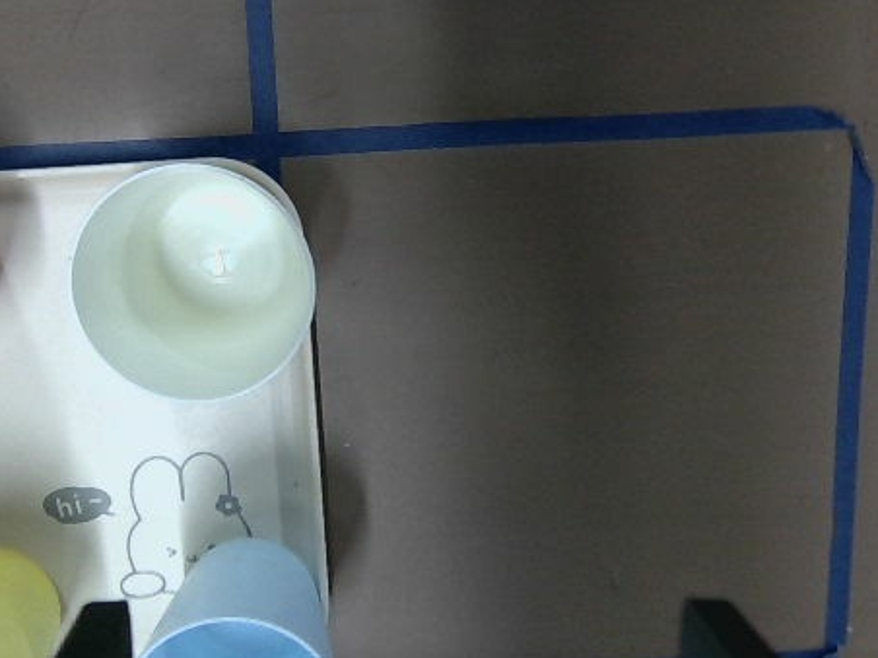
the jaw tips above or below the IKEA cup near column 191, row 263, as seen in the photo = Below.
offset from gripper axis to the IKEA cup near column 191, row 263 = Left 3.0 inches, up 1.8 inches.
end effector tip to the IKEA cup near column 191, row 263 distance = 9.0 inches.
